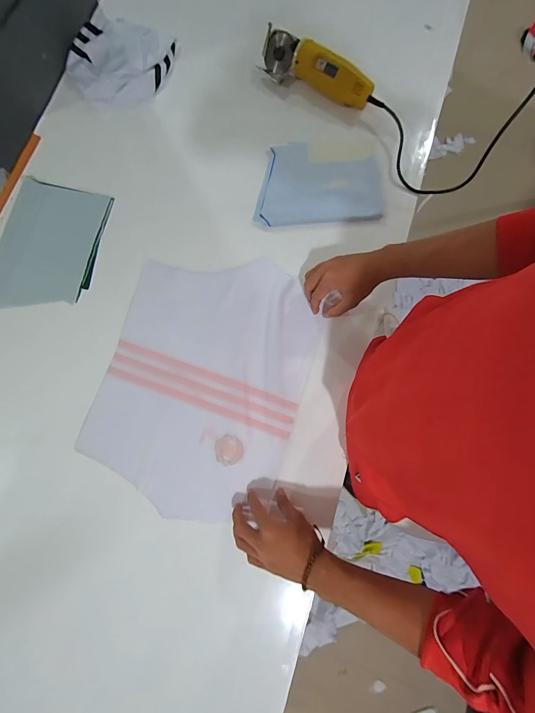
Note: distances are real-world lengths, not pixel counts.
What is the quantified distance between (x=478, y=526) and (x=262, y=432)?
364 millimetres

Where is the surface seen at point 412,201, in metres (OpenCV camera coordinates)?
(0.283, -0.304, 0.629)

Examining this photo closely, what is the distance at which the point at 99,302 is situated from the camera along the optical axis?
61.1cm

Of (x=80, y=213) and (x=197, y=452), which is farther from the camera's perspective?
(x=80, y=213)

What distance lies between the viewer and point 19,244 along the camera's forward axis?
24.76 inches

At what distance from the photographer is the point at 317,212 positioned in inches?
24.46

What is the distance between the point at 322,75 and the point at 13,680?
53.72 inches

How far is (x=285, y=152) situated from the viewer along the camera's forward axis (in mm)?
656

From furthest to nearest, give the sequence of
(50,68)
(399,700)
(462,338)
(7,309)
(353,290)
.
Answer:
(399,700) > (50,68) > (7,309) > (353,290) > (462,338)

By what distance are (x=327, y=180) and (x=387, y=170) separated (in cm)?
12.2

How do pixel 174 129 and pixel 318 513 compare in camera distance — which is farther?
pixel 174 129

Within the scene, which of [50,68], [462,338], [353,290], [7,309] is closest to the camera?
[462,338]

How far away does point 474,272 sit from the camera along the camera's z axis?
0.450 meters

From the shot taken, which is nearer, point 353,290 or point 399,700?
point 353,290

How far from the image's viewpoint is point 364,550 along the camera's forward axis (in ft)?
3.981

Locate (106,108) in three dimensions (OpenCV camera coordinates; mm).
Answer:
(-331, -509, 660)

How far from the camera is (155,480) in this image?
0.529 meters

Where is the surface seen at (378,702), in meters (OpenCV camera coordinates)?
(0.410, 1.280, 1.192)

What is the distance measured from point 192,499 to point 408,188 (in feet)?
2.306

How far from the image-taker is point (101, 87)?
2.193 feet

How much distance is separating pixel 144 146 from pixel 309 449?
2.195ft

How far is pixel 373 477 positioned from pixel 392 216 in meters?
0.486

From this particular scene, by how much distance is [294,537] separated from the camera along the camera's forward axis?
0.448m
